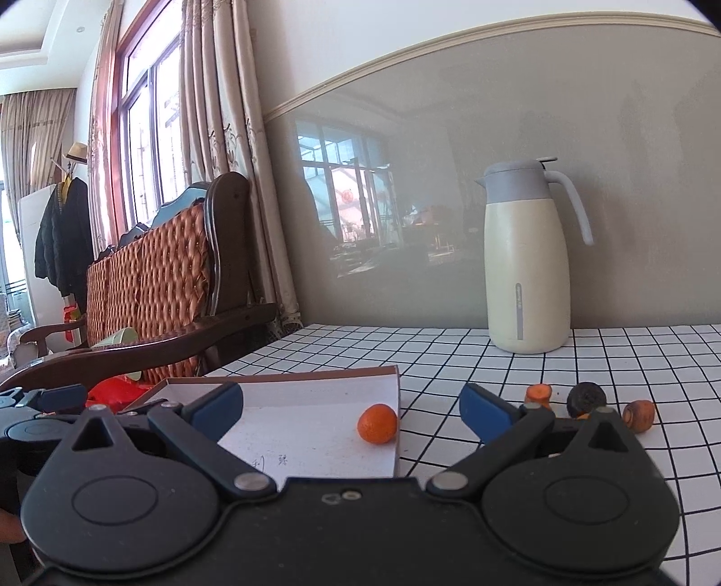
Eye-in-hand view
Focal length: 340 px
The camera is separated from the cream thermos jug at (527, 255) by 15.7 inches.
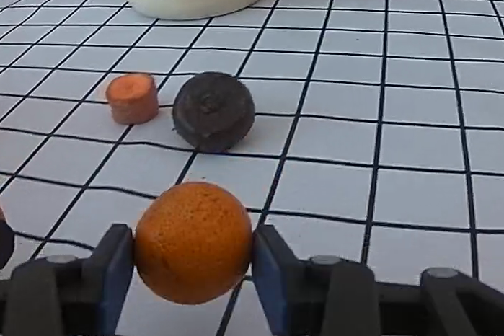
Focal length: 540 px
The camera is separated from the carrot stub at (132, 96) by 11.7 inches.
